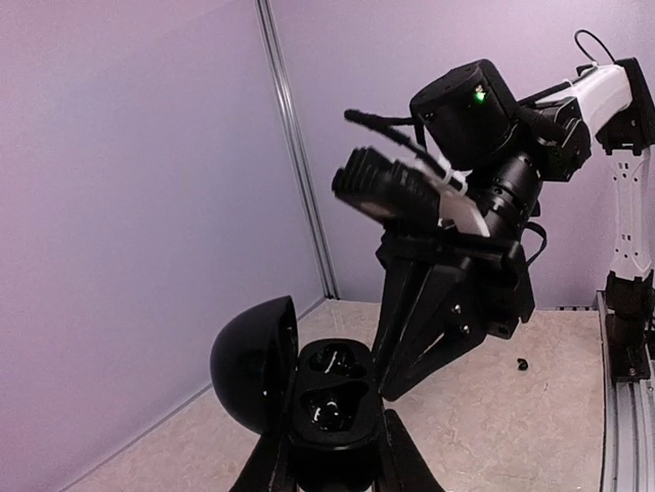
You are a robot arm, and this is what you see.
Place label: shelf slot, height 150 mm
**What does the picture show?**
A black gripper holds an open black case with a rounded lid, while a robot arm reaches in from the right above a pale surface with plain walls behind.

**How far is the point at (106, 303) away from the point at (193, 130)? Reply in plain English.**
Close to 40 centimeters.

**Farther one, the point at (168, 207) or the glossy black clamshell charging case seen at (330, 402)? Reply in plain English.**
The point at (168, 207), I'd say.

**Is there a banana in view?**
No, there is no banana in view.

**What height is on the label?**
150 mm

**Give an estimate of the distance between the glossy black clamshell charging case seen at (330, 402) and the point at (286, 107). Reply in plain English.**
It's about 97 centimeters.

